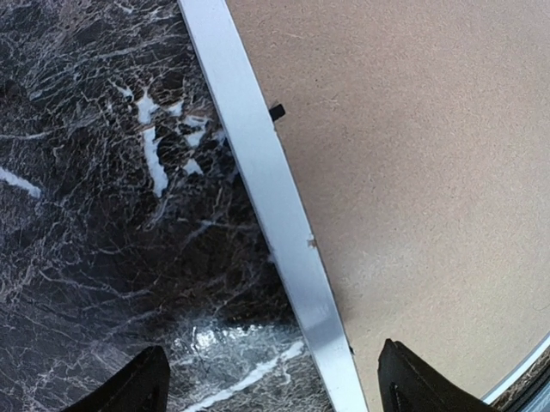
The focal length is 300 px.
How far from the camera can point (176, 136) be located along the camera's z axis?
10.4 centimetres

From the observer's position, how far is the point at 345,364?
11.5cm

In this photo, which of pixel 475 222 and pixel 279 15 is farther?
pixel 475 222

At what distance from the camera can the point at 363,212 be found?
0.110 m

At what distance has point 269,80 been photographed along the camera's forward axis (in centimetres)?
9.8

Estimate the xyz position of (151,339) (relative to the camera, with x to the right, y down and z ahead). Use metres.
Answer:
(-0.050, 0.057, 0.112)

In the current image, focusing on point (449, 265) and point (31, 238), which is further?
point (449, 265)

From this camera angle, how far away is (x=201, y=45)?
0.310 ft

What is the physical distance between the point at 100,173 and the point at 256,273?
0.239 ft

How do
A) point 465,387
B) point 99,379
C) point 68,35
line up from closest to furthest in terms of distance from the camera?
point 68,35, point 99,379, point 465,387

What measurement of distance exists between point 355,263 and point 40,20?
174mm

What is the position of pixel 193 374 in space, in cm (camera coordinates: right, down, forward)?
(-3.4, 7.6, 11.7)

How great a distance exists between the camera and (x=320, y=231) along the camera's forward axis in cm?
10.8

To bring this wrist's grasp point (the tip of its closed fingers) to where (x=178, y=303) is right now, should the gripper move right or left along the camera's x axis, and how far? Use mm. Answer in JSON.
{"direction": "left", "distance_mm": 39}

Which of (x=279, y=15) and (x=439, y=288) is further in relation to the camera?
(x=439, y=288)

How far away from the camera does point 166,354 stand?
0.114m

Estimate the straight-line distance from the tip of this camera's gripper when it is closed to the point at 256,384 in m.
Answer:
0.043

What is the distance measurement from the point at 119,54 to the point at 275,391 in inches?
6.51

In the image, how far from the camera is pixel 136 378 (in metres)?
0.069

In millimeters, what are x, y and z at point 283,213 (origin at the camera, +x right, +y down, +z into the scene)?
(6, 2, 103)

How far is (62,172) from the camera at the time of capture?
97 millimetres

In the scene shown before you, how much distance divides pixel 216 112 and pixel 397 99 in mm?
72

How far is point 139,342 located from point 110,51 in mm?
122

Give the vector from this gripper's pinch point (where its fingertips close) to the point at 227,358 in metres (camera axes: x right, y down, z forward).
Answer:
(-0.020, 0.013, 0.026)

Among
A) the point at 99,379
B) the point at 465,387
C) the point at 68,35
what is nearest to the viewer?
the point at 68,35

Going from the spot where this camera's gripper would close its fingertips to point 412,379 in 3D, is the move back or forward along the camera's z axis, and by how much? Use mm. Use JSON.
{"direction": "back", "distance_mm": 26}

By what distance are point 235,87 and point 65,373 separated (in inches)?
6.04
